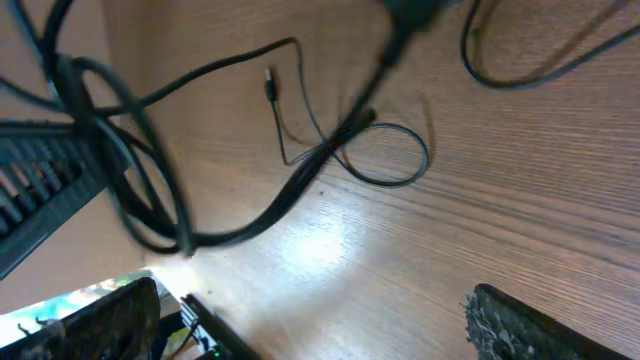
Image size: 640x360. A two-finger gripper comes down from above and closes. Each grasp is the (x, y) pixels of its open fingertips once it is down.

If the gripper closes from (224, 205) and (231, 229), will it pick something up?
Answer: No

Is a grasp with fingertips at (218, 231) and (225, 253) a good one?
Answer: No

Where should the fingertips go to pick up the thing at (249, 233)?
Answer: [[237, 223], [245, 248]]

